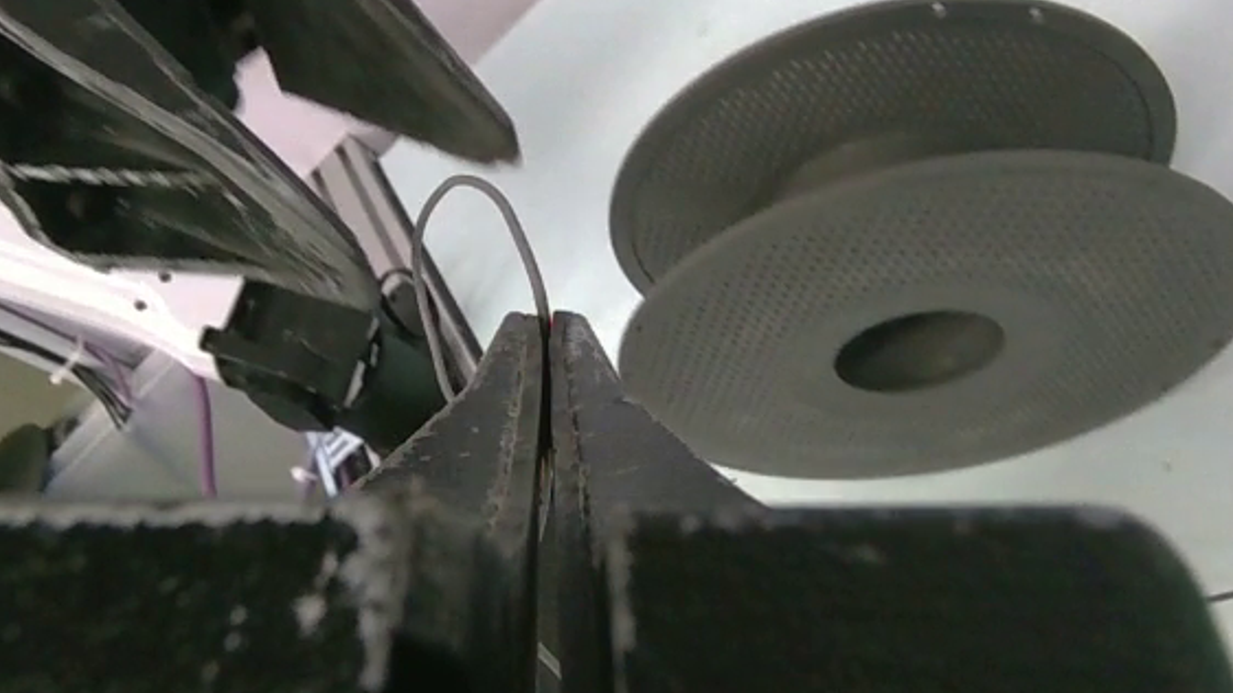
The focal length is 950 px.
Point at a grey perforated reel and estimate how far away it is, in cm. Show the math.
Location: (942, 277)
Edge pixels: (643, 291), (1194, 181)
Apparent size = sqrt((1194 - 643)^2 + (291 - 181)^2) = 562 px
Physical size ≈ 15.0 cm
Distance = focal length * physical size / apparent size = 950 * 15.0 / 562 = 25.4 cm
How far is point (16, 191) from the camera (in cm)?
19.2
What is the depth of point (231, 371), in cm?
47.9
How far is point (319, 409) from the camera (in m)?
0.487
